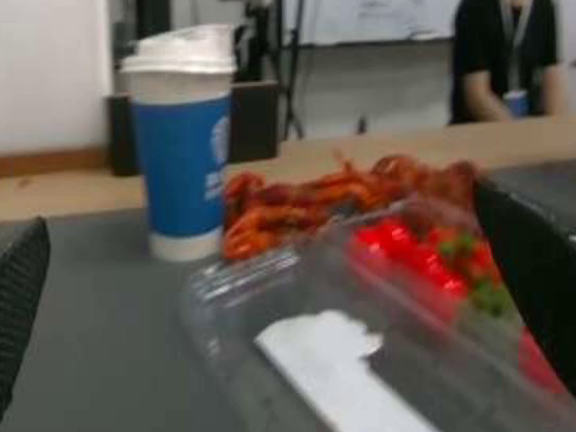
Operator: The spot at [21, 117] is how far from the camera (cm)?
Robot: About 63.5 centimetres
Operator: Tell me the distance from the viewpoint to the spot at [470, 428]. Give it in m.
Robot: About 0.234 metres
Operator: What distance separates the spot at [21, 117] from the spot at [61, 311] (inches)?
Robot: About 15.5 inches
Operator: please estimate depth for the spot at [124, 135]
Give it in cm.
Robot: About 61.2 centimetres
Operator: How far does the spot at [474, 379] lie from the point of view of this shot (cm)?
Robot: About 25.4 centimetres
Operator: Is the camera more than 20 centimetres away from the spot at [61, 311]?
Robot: Yes
